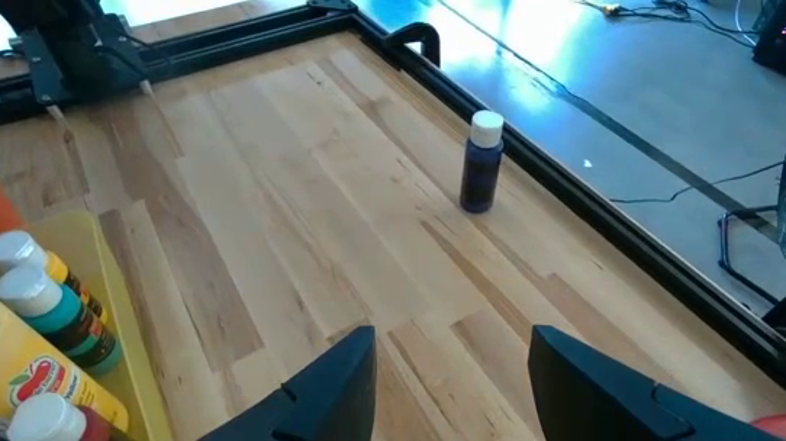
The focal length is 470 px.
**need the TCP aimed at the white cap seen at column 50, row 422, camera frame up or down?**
Down

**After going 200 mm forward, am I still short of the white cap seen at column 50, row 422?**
Nope

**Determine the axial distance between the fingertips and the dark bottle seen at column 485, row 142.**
~324 mm

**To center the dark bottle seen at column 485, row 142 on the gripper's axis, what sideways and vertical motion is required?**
49 mm right / 8 mm up

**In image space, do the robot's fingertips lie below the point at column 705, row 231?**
Yep

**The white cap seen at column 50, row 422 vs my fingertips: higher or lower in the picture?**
Lower

